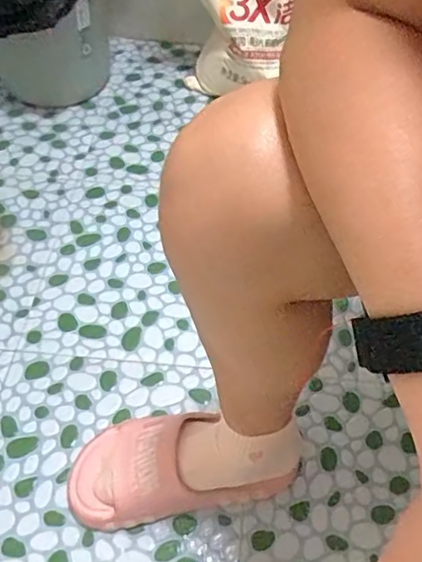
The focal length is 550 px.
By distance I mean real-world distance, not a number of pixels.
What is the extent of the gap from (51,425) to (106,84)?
622 millimetres

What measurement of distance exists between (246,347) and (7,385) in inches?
17.27

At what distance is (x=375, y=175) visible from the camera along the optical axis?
207 millimetres

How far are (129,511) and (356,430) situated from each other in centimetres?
27.2

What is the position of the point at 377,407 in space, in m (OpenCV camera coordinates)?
(0.205, 0.154, 0.672)

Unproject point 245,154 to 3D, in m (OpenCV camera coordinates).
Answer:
(0.016, -0.060, 0.255)

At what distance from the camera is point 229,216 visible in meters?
0.265

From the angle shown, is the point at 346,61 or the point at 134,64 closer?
the point at 346,61

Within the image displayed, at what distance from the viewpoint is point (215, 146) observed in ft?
0.856

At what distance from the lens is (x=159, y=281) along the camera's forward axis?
0.781 m

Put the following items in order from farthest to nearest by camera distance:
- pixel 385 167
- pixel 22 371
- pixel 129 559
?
pixel 22 371
pixel 129 559
pixel 385 167

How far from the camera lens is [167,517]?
0.604 meters

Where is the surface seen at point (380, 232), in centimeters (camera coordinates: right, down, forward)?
(6.4, -1.8, 20.4)

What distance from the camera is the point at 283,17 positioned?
0.888m

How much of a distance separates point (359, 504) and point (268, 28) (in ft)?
2.370

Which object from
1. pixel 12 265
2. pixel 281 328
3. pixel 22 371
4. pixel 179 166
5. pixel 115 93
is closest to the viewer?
pixel 179 166

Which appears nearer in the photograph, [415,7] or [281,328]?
[415,7]

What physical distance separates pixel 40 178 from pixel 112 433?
17.80 inches

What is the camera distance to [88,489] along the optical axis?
601mm

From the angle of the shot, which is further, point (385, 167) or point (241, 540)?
point (241, 540)

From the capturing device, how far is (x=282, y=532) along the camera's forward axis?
0.593 m

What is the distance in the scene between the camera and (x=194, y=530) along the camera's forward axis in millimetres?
599

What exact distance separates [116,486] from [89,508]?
0.041 metres
